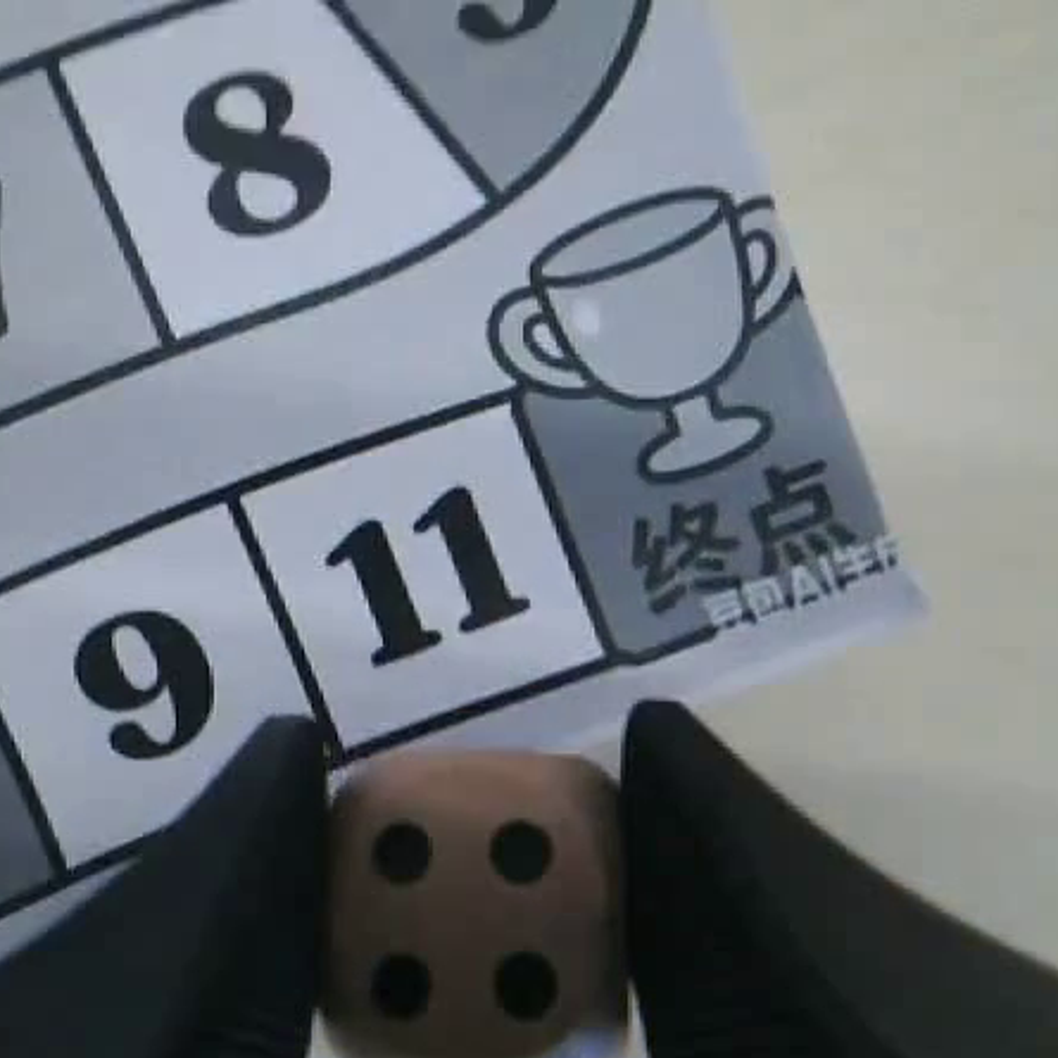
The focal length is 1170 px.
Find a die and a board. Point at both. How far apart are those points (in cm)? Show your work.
Die: at (479, 975), depth: about 10.7 cm
Board: at (167, 374), depth: about 17.8 cm
Gap in the image plane: about 7.8 cm
Depth gap = 17.8 - 10.7 = 7.1 cm
Distance = sqrt(gap in the image plane^2 + depth gap^2) = sqrt(7.8^2 + 7.1^2) = 10.5 cm
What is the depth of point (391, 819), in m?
0.112
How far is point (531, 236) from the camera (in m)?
0.180
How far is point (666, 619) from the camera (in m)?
0.186
